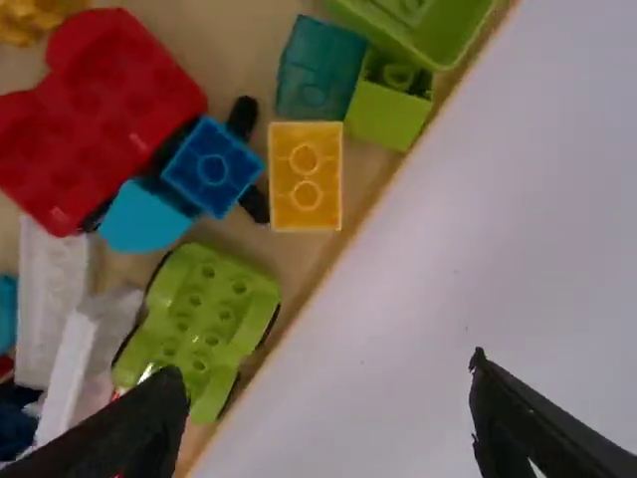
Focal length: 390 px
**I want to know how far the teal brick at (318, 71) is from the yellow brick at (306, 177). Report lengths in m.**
0.046 m

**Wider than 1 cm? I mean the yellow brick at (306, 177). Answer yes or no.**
Yes

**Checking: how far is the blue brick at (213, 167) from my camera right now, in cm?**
17.0 cm

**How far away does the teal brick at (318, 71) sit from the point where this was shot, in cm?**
16.9 cm

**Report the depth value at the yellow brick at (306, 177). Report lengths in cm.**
17.5 cm

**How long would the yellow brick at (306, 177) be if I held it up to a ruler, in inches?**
1.9 in

